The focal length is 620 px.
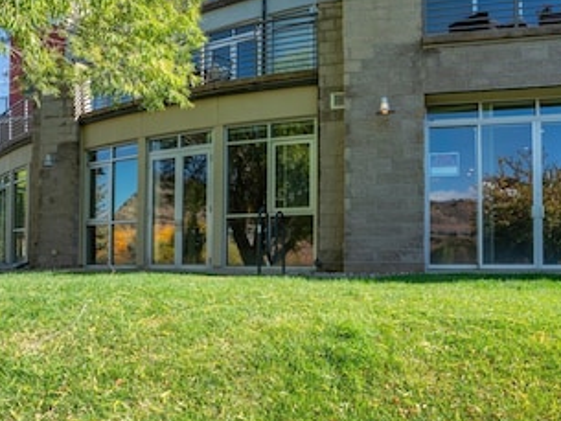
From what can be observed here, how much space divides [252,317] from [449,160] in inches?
253

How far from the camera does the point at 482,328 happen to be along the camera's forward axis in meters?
4.28

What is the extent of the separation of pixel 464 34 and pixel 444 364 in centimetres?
733

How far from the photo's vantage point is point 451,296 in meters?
5.59

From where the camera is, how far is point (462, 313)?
15.4 ft

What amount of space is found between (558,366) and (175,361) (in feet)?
7.76

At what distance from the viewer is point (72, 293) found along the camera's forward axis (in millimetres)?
5854

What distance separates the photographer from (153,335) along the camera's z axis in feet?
14.4

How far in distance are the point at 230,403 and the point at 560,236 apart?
787cm

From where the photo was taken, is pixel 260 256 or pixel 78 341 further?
pixel 260 256

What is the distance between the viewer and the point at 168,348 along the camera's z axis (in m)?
4.12

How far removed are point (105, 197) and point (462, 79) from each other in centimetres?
858

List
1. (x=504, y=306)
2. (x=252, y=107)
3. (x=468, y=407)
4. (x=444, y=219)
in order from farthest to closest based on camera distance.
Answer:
1. (x=252, y=107)
2. (x=444, y=219)
3. (x=504, y=306)
4. (x=468, y=407)

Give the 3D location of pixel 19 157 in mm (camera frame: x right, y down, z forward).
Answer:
(-7476, -1484, 18006)

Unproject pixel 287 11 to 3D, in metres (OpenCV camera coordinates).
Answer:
(0.19, -4.67, 15.01)

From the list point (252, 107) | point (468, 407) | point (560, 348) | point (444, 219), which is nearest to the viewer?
point (468, 407)

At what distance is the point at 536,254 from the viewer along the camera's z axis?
9683mm

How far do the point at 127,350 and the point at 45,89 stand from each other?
629 centimetres

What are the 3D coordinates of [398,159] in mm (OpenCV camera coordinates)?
(1890, -803, 9920)

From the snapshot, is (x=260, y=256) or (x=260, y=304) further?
(x=260, y=256)

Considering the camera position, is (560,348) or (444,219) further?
(444,219)

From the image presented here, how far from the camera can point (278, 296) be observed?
565 cm

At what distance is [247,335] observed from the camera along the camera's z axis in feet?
14.1
